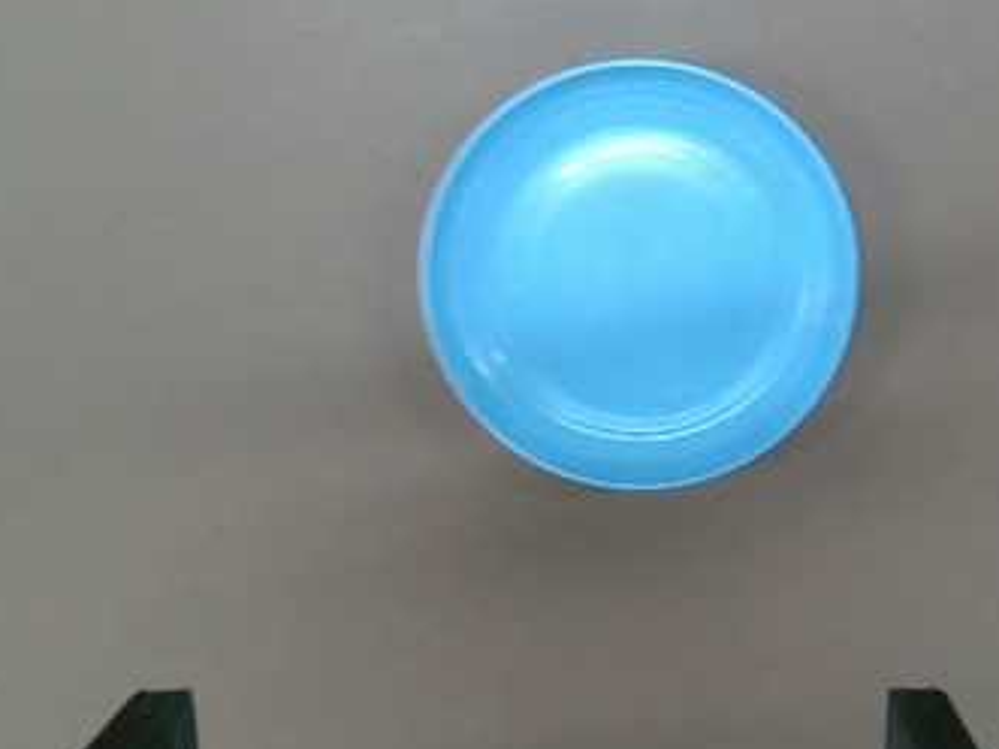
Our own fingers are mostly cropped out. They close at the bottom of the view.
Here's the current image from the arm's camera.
### Gripper aimed at the blue plate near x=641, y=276, within 5 centimeters?
[a] Yes
[b] No
a

### how far ahead of the gripper tips is the blue plate along its axis
[a] 21 centimeters
[b] 11 centimeters
[c] 39 centimeters
[d] 73 centimeters
c

